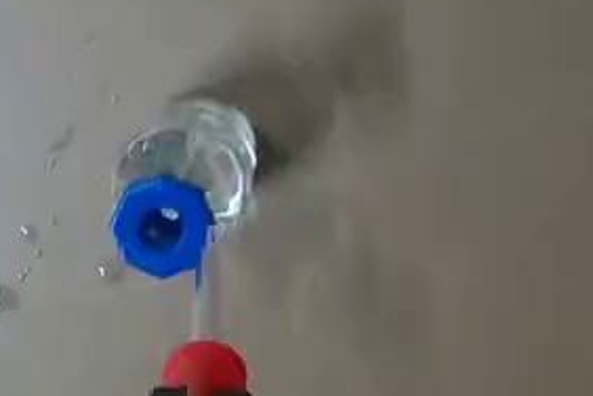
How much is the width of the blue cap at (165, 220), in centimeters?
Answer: 3.4
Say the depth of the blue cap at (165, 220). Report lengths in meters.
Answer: 0.294
